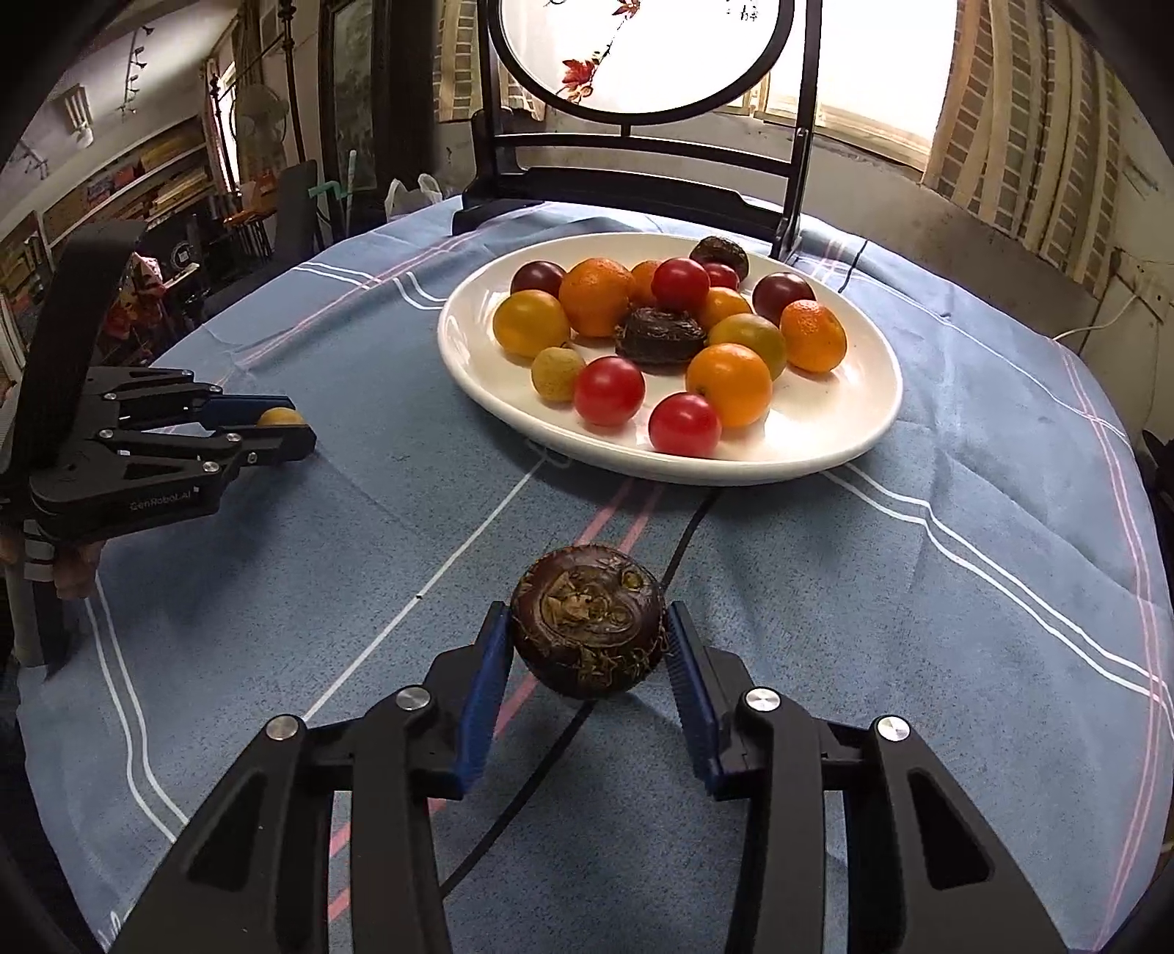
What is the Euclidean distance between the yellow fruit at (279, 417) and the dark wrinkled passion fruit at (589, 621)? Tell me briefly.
approx 18.6 cm
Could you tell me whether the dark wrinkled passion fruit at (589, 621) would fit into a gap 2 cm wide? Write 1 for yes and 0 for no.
0
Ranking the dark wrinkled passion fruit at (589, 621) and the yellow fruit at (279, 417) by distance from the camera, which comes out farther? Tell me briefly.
The more distant is the yellow fruit.
